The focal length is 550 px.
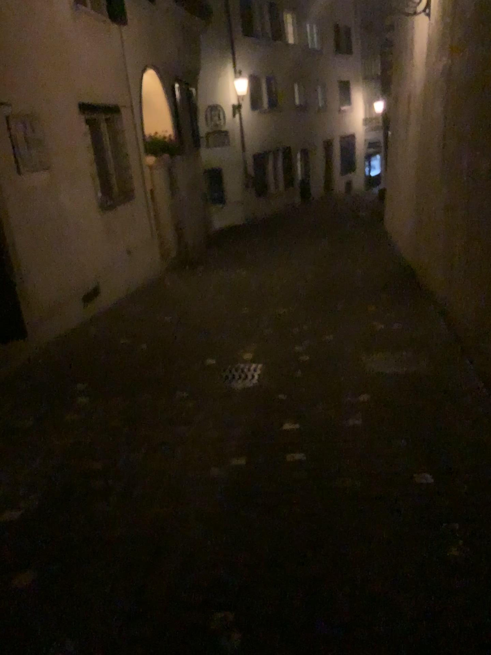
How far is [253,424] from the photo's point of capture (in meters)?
3.59

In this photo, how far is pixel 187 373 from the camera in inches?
183

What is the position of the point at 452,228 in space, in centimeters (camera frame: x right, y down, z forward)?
(181, -80, 476)

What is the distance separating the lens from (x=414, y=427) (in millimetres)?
3279

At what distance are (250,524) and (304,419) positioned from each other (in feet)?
3.88

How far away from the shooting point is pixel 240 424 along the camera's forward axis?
11.8 feet

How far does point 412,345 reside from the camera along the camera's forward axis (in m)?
4.89

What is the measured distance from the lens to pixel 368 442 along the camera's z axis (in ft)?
10.3

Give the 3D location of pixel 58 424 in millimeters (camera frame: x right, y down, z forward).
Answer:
(-1271, 715, 3754)

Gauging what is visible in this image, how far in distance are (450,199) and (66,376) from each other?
3.68 metres

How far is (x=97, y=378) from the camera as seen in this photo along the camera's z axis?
15.2ft

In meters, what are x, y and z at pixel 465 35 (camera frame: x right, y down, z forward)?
(1.73, -2.22, 4.28)

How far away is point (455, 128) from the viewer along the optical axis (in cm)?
455

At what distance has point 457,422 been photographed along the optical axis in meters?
3.27
